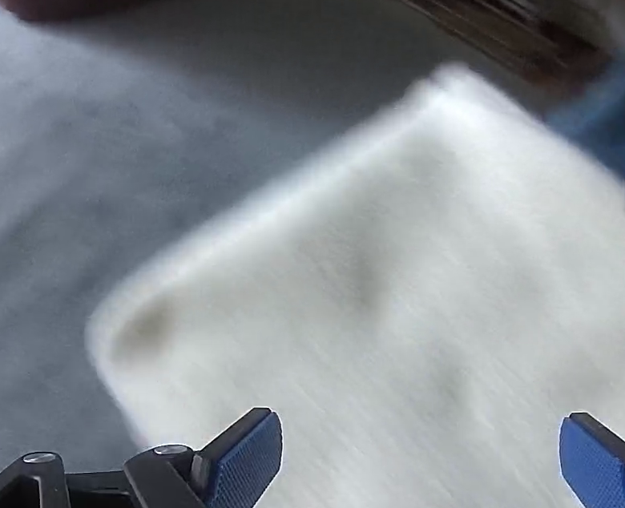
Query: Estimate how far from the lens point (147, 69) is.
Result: 0.588 m
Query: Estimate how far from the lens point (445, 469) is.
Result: 0.191 m
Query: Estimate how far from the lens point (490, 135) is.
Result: 0.272 m
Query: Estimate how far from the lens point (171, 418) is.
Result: 0.230 m
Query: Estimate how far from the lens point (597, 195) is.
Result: 0.240 m
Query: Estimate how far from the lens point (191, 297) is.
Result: 0.251 m
